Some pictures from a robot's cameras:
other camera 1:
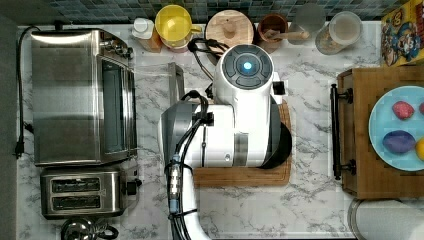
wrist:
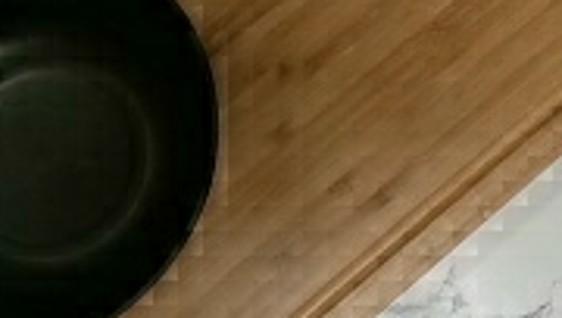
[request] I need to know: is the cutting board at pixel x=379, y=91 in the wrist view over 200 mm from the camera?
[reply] yes
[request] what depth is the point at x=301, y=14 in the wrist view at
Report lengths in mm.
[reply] 439 mm
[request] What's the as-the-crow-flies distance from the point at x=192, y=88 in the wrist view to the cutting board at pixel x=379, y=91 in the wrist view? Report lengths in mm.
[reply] 86 mm
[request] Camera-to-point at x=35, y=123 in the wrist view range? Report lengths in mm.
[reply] 437 mm
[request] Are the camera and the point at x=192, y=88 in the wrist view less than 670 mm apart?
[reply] yes
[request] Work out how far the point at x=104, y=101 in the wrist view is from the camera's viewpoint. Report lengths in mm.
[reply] 436 mm
